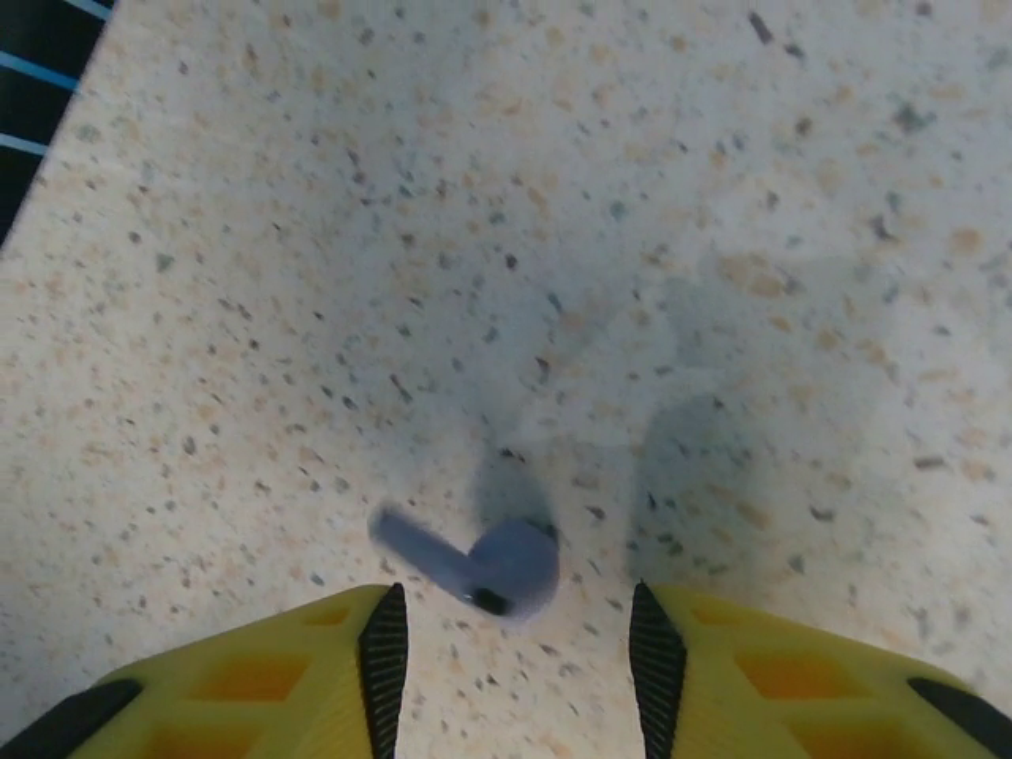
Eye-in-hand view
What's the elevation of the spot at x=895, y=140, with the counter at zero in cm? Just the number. 0.0
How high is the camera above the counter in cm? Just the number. 9.9
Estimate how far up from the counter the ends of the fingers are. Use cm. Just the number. 1.5
